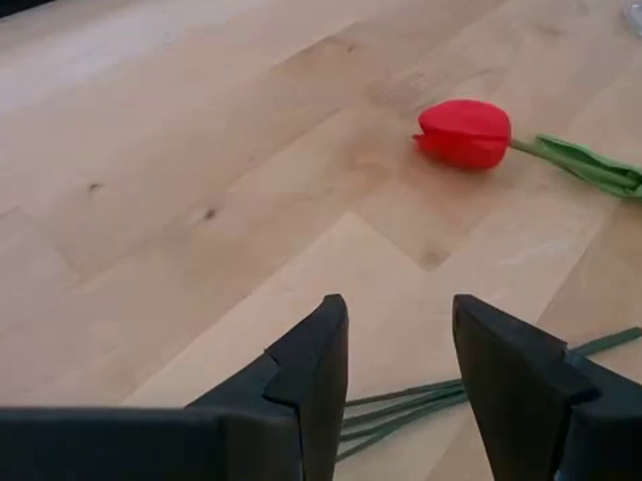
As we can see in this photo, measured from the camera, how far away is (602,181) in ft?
0.732

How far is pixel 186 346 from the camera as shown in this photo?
16.6 cm

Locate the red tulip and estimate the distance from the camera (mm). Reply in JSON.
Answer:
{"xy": [464, 134], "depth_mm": 199}

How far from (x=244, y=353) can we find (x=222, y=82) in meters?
0.148

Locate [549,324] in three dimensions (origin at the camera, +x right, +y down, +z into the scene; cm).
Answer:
(10.0, 3.7, 18.1)

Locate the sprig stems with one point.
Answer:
(459, 394)

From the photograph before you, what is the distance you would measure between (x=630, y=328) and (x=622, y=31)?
247 mm

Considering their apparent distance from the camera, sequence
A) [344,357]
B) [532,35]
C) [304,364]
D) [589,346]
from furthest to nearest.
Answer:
1. [532,35]
2. [589,346]
3. [344,357]
4. [304,364]

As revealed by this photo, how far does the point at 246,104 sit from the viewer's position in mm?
231

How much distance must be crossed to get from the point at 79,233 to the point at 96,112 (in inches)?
2.67

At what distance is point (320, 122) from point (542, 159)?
125 millimetres

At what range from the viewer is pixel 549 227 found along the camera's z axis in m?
0.208

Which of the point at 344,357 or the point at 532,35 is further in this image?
the point at 532,35

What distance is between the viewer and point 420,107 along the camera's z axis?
242mm

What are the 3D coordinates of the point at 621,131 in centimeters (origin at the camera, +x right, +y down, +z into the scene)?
(18.4, -6.7, 24.9)

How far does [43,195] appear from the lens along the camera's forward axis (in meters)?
0.193

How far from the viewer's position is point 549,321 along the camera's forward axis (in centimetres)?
18.2

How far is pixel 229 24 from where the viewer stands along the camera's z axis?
0.262 metres

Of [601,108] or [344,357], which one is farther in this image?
[601,108]
